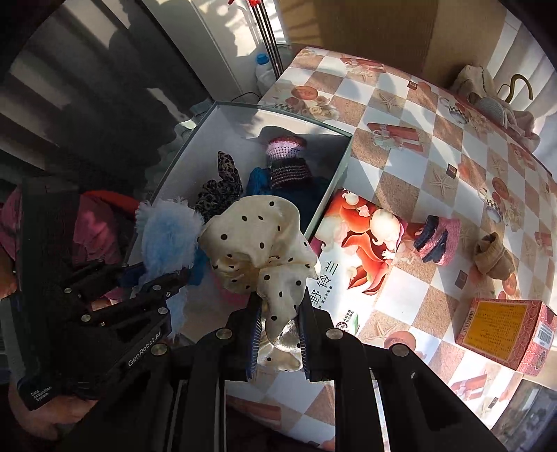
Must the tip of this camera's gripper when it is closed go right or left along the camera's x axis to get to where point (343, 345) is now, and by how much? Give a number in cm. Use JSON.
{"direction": "right", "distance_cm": 2.3}

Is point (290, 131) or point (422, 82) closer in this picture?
point (290, 131)

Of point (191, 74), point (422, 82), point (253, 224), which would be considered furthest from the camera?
point (191, 74)

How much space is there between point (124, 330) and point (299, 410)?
277 mm

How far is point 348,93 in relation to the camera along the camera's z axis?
32.8 cm

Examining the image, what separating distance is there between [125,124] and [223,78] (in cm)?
53.2

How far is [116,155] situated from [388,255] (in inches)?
46.09

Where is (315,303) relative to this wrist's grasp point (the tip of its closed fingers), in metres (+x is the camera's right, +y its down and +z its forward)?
(0.035, 0.031, 0.086)

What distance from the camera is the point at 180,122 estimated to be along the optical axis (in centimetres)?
101.8

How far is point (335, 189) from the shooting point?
24.3 cm

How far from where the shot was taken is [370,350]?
0.073m

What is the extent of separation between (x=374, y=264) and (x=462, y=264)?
0.181m

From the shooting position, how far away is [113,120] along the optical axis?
0.658 metres

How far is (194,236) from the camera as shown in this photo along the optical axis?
0.161 metres

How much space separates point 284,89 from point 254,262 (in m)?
0.392

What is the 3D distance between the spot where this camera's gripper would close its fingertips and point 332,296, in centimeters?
10.1

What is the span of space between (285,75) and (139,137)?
0.899 metres

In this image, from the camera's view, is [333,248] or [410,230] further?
[410,230]

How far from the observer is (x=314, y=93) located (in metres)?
0.342

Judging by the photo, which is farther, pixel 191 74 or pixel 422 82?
pixel 191 74

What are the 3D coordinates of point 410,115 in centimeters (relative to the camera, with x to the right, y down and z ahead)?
(23.9, -22.6, 29.5)

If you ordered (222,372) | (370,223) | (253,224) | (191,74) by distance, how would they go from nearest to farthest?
(222,372)
(253,224)
(370,223)
(191,74)

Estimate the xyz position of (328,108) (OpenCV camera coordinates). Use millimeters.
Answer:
(86, -233, 331)

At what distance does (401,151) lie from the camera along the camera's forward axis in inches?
11.38

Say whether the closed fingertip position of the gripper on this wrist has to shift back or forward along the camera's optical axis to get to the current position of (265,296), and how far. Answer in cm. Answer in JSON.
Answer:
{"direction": "back", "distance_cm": 1.9}

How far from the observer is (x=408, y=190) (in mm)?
277

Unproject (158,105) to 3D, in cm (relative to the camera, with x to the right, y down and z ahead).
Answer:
(-63.4, -68.6, 82.7)
